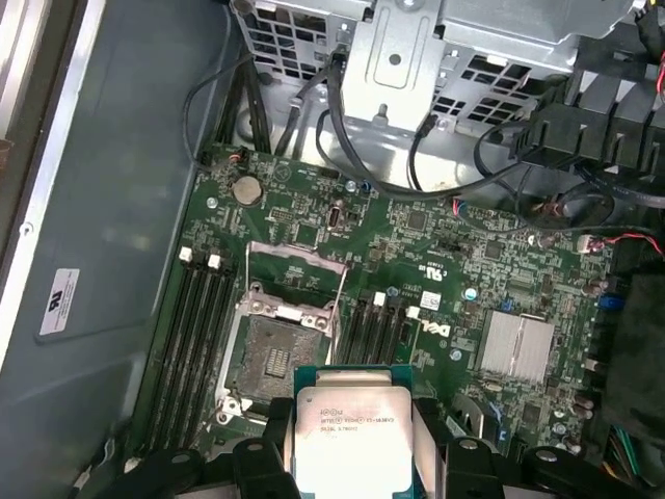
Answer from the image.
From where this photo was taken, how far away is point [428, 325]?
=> approximately 11.5 in
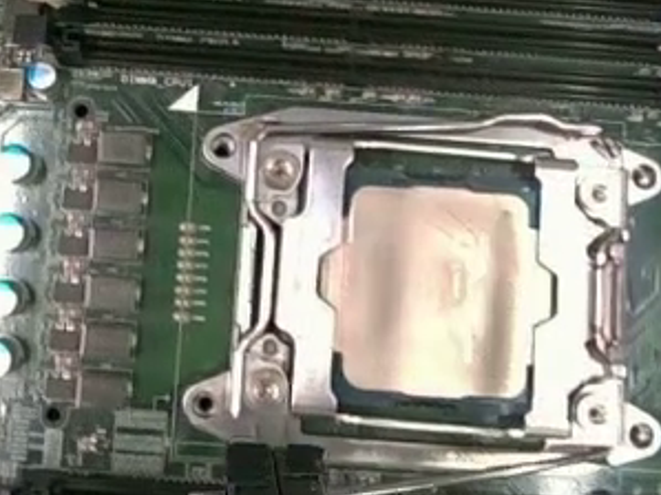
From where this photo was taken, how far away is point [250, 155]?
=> approximately 7.4 in
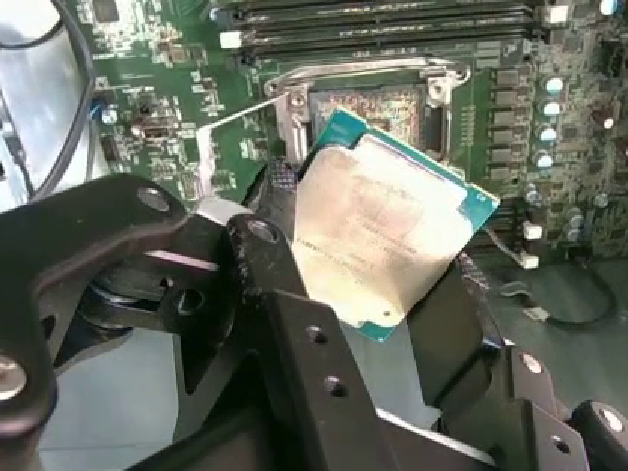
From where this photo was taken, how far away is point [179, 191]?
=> approximately 13.4 in
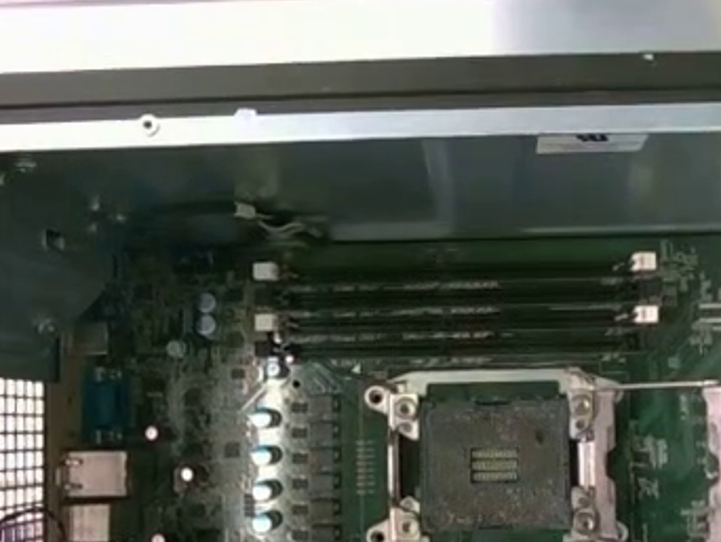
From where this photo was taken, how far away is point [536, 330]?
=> approximately 13.0 in
